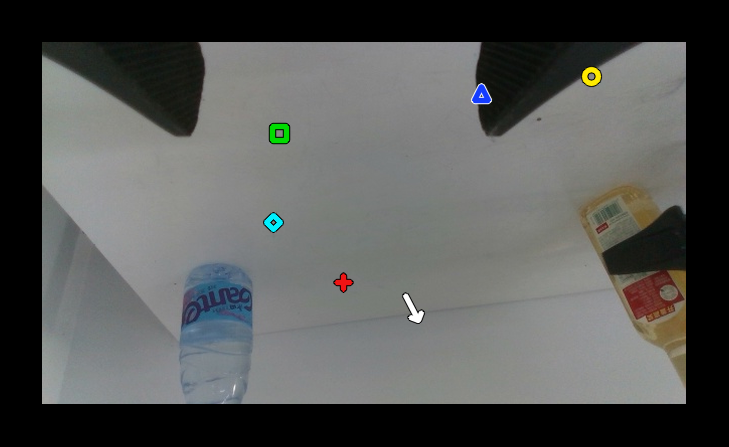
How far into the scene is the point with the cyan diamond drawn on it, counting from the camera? About 40.5 cm
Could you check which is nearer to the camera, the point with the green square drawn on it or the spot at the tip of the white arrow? The point with the green square drawn on it
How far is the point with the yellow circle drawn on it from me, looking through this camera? About 31.4 cm
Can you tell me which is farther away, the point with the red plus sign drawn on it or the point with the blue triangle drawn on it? The point with the red plus sign drawn on it
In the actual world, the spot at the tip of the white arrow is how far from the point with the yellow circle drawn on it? About 39.8 cm
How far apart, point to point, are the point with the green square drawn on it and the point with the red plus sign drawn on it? About 24.3 cm
